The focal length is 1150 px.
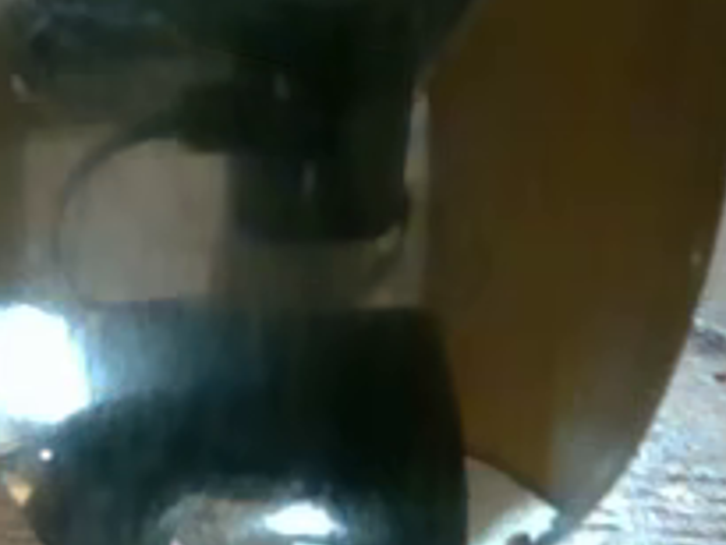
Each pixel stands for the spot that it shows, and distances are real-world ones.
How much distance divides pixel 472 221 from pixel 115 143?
22mm

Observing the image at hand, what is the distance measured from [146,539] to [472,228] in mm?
27

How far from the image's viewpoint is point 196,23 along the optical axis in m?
0.063

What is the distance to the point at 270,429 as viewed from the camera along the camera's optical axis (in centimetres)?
6.9

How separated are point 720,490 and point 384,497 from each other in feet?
0.103

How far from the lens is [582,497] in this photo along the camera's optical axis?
0.080 metres

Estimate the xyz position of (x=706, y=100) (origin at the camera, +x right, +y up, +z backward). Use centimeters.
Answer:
(1.9, 1.0, -7.2)

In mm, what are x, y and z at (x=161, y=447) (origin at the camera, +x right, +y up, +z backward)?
(-12, -11, -69)

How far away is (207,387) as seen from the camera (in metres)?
0.069

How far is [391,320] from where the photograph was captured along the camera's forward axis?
0.071 m

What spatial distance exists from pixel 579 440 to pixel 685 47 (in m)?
0.025

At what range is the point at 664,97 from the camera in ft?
0.233

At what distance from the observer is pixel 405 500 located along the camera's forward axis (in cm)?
7.3

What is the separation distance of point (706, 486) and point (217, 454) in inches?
1.60

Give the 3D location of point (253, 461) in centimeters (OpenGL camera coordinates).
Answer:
(-0.7, -1.2, -6.9)

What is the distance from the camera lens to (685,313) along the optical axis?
78 millimetres

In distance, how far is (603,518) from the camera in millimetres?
91
